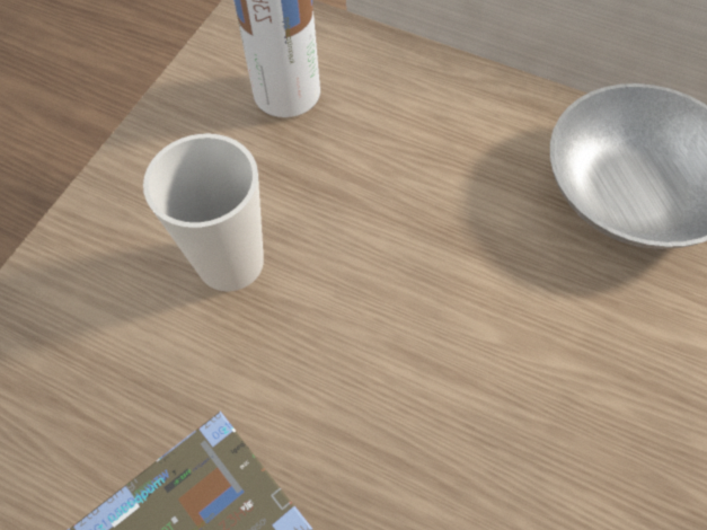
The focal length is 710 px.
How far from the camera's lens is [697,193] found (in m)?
0.511

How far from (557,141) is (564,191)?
0.159 feet

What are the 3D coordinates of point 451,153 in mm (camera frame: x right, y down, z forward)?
(75, -85, 541)

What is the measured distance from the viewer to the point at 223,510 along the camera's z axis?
0.865 ft

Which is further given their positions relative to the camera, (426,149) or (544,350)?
(426,149)

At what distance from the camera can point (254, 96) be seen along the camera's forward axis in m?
0.559

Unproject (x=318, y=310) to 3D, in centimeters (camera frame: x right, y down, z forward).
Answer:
(-2.4, 3.1, 48.1)

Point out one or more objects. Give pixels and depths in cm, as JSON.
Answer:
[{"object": "cup", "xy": [209, 194], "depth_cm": 46.8}, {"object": "bowl", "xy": [651, 166], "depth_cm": 52.7}]

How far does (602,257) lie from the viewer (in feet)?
1.626

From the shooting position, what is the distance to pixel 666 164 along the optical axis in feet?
1.732

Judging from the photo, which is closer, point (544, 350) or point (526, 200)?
point (544, 350)

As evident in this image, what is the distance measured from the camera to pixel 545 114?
558 millimetres

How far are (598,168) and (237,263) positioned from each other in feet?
0.905

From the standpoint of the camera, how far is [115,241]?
0.510 meters

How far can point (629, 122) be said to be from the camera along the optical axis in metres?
0.535

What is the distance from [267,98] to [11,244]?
95.4cm

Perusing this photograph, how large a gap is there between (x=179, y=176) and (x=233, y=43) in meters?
0.206

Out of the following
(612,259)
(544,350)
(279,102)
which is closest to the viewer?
(544,350)
